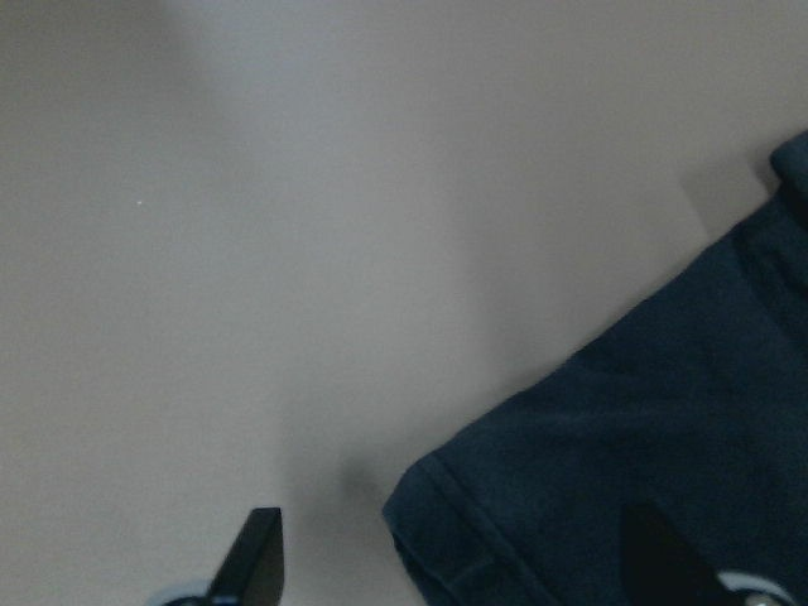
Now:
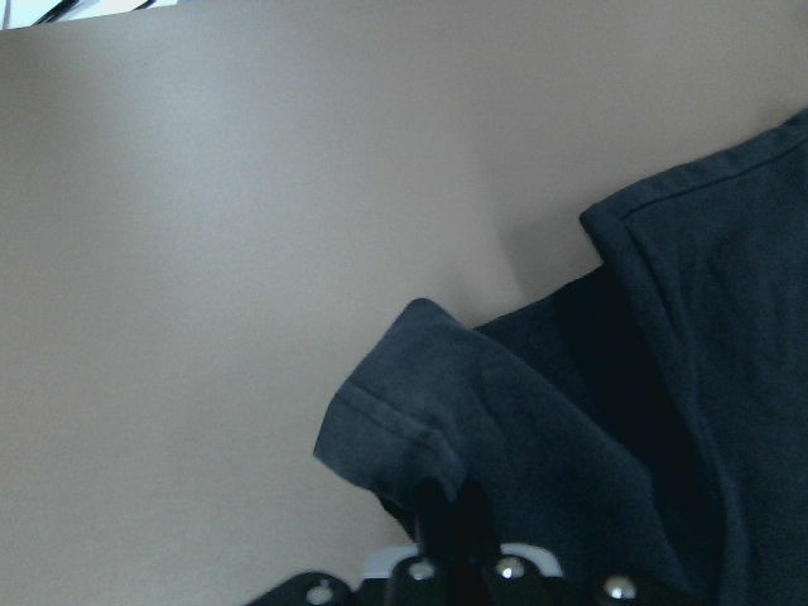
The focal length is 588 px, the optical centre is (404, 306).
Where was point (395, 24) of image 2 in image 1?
out of view
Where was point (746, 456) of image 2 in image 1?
out of view
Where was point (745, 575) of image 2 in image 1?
out of view
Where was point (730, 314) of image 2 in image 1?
out of view
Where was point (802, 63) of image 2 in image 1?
out of view
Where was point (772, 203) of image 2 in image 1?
out of view
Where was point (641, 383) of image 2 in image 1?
out of view
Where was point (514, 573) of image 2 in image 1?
out of view
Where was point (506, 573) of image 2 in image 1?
out of view
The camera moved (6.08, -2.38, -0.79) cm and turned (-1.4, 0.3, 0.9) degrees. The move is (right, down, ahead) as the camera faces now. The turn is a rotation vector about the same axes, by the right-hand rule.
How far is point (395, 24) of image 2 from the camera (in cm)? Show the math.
Same point in image 1: out of view, so can't triangulate
Estimated depth ≈ 28.3 cm
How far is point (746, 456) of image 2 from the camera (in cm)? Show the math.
Same point in image 1: out of view, so can't triangulate
Estimated depth ≈ 23.0 cm
